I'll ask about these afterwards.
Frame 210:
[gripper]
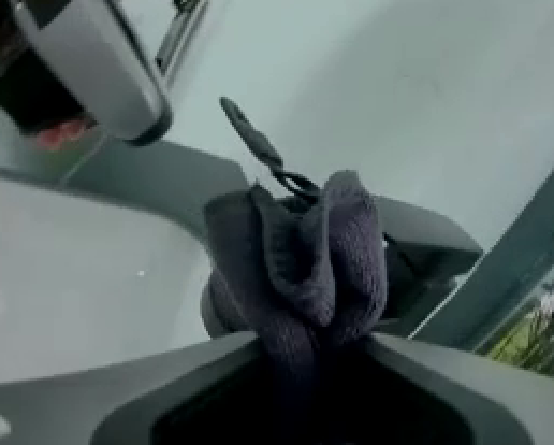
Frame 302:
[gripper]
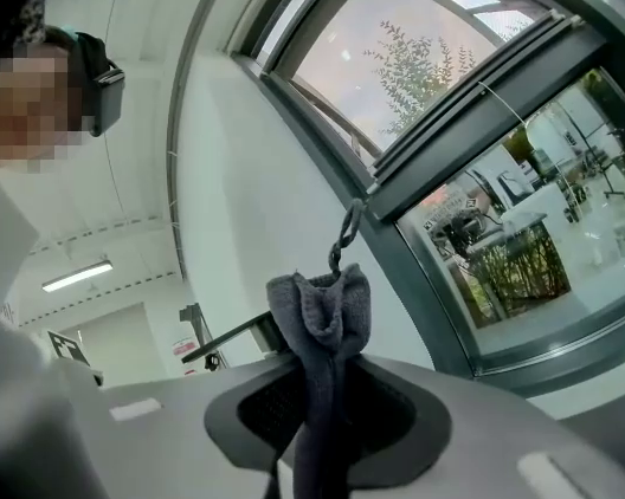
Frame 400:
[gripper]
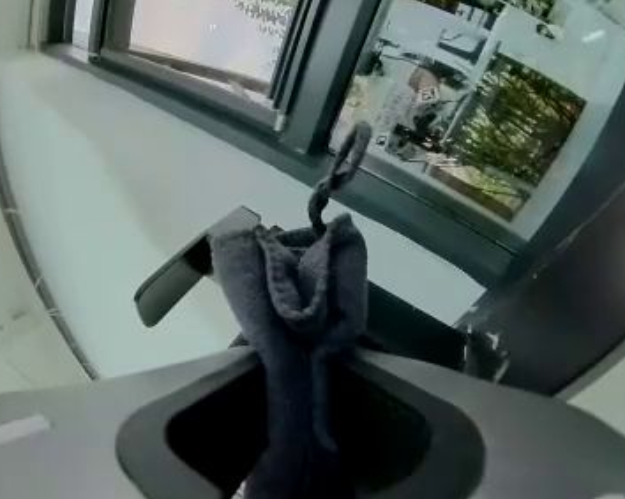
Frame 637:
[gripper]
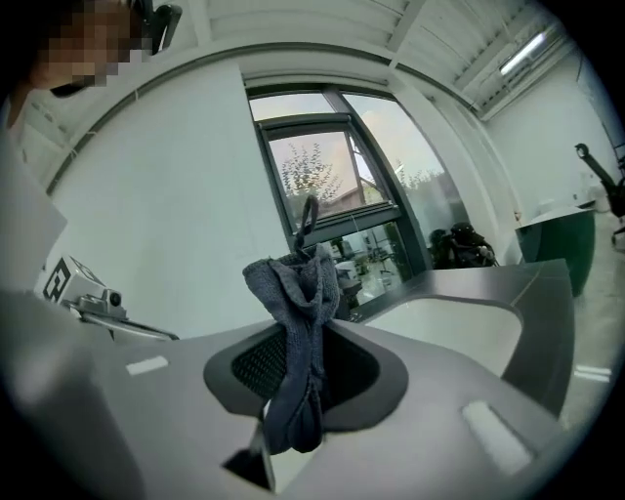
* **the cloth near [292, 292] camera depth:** 0.08 m.
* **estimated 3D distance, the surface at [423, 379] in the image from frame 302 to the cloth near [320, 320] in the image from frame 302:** 0.06 m.
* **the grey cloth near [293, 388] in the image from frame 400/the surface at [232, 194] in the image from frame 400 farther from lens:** The surface at [232, 194] in the image from frame 400.
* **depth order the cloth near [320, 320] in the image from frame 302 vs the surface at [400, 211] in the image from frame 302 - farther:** The surface at [400, 211] in the image from frame 302.
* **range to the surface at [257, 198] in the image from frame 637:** 0.47 m.
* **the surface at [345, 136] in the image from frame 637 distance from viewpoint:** 1.01 m.
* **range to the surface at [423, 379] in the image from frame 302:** 0.06 m.
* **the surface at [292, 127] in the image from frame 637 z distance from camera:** 0.89 m.
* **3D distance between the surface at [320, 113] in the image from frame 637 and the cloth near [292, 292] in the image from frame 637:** 1.34 m.
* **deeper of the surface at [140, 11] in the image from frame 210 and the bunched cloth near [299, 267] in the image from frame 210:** The surface at [140, 11] in the image from frame 210.
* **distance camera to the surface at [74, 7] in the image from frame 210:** 0.09 m.
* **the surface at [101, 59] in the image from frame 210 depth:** 0.11 m.
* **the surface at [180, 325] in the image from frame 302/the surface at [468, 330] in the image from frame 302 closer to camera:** The surface at [468, 330] in the image from frame 302.
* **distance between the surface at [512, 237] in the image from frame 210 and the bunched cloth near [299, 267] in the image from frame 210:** 0.44 m.
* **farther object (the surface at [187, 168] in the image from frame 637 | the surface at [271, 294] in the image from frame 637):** The surface at [187, 168] in the image from frame 637.
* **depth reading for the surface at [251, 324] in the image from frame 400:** 0.09 m.
